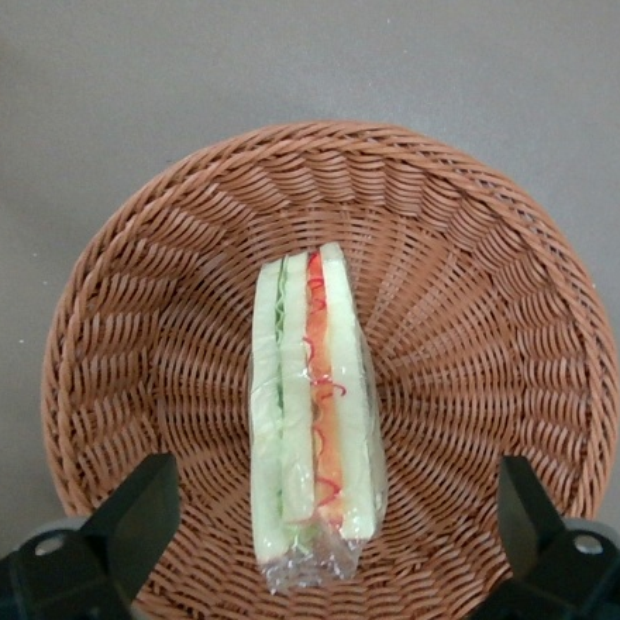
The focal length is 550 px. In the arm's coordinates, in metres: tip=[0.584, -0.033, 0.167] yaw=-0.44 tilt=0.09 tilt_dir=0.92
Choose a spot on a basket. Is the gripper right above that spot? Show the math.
Basket: at (492, 296)
Going straight down, the gripper lands at: (350, 398)
Error right in the image: about 0.080 m
Error up in the image: about 0.035 m
Image right, in the arm's axes = (cos(yaw), sin(yaw)) = (cos(-0.44), sin(-0.44)) = (0.905, -0.426)
Image up, in the arm's axes = (-sin(yaw), cos(yaw)) = (0.426, 0.905)
Move = error right * image right + error up * image up = 0.080 * (0.905, -0.426) + 0.035 * (0.426, 0.905) = (0.087, -0.002) m
Target = tip + move = (0.584, -0.033) + (0.087, -0.002) = (0.671, -0.035) m
Length of the move = sqrt(0.087^2 + (-0.002)^2) = 0.087 m
Lined up (within 0.02 m)? 0.087 >= 0.02, so no
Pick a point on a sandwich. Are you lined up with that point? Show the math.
Sandwich: at (312, 409)
Going straight down, the gripper lands at: (350, 398)
Error right in the image: about -0.016 m
Error up in the image: about -0.003 m
Image right, in the arm's axes = (cos(yaw), sin(yaw)) = (cos(-0.44), sin(-0.44)) = (0.905, -0.426)
Image up, in the arm's axes = (-sin(yaw), cos(yaw)) = (0.426, 0.905)
Move = error right * image right + error up * image up = -0.016 * (0.905, -0.426) + (-0.003) * (0.426, 0.905) = (-0.016, 0.004) m
Target = tip + move = (0.584, -0.033) + (-0.016, 0.004) = (0.568, -0.029) m
Length of the move = sqrt((-0.016)^2 + 0.004^2) = 0.016 m
Lined up (within 0.02 m)? 0.016 < 0.02, so yes
